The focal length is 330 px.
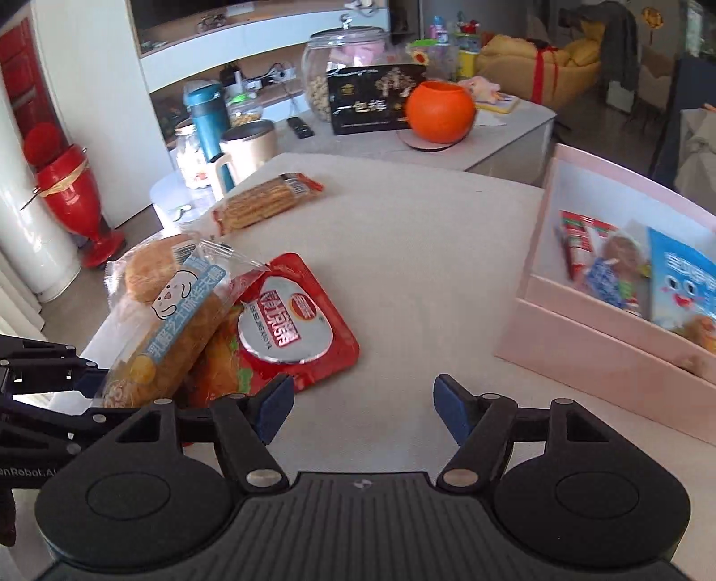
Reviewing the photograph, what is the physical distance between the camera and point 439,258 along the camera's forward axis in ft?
0.80

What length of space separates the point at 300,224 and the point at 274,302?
112 millimetres

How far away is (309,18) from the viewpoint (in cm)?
143.4

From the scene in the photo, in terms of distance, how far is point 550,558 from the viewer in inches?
1.28

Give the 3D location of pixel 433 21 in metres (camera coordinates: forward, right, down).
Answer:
(2.294, 0.672, -2.672)

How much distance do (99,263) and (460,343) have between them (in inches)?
59.64

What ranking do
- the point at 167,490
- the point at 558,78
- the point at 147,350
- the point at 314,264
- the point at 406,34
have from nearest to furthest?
the point at 167,490
the point at 147,350
the point at 314,264
the point at 558,78
the point at 406,34

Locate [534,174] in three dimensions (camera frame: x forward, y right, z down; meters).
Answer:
(0.959, 0.577, -0.428)

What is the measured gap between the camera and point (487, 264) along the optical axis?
234 mm

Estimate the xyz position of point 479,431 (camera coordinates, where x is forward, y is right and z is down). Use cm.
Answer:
(7.3, 2.8, 3.2)

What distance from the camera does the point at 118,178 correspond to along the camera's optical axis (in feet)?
3.99

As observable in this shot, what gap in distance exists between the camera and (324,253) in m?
0.26

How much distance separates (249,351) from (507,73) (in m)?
1.85

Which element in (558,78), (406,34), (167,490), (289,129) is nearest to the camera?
(167,490)

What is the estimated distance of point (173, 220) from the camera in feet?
1.78

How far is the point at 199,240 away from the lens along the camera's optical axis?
0.24 meters

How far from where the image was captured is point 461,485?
2.12 inches

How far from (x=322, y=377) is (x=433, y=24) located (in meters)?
3.50

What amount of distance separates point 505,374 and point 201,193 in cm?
63.9

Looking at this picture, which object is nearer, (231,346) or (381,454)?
(381,454)

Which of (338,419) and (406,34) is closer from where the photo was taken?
(338,419)

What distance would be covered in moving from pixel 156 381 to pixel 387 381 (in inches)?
4.89

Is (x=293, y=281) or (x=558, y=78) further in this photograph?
(x=558, y=78)
